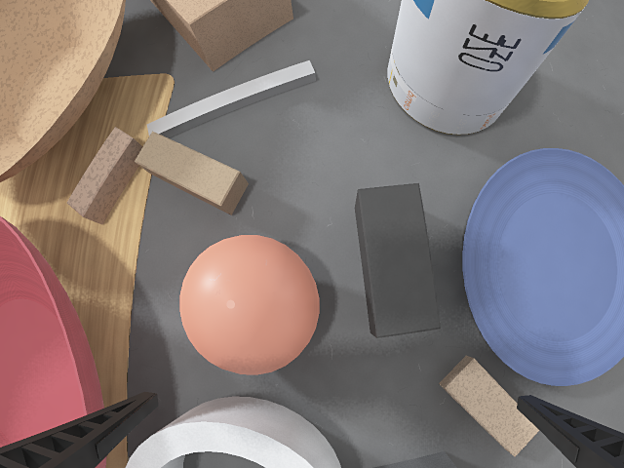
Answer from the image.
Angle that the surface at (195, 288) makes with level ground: 35 deg
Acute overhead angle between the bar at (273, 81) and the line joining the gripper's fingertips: 22 deg
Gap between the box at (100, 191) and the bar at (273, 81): 6 mm
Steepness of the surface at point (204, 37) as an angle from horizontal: 90 deg
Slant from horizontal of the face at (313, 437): 90 deg
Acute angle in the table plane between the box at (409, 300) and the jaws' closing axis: 83 deg
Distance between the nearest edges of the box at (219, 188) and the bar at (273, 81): 4 mm
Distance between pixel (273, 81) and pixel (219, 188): 72 mm
